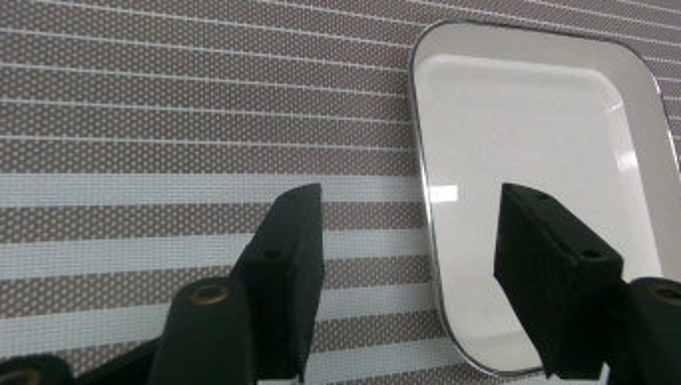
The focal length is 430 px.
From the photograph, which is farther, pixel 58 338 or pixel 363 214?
pixel 363 214

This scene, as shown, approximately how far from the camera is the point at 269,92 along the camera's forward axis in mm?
177

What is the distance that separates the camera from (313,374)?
0.159 meters

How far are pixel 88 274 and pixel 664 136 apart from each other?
27.3cm

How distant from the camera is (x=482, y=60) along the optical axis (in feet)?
0.694

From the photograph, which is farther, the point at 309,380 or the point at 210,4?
the point at 210,4

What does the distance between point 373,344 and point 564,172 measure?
5.15 inches

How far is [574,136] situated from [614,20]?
3.70 inches

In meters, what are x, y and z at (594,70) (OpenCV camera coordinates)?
(0.142, -0.068, 0.231)

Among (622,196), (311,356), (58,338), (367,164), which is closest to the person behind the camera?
(58,338)

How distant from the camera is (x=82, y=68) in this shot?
6.25 inches

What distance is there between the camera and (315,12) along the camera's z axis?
0.629 ft

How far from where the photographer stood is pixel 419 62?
19.9 centimetres

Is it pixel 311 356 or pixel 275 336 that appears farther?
pixel 311 356

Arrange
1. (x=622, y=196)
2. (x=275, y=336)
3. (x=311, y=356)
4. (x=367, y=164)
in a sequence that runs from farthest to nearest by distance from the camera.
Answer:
1. (x=622, y=196)
2. (x=367, y=164)
3. (x=311, y=356)
4. (x=275, y=336)

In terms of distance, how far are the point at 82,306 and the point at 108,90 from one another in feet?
0.245

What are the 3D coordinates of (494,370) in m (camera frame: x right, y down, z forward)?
(0.058, 0.067, 0.158)

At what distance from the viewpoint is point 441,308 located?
0.533 feet

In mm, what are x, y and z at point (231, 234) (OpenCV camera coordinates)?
(-39, 15, 161)

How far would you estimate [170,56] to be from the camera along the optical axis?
169 millimetres

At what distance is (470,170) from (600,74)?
0.109 m

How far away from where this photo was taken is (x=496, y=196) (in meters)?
0.198

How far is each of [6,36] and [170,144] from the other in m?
0.063
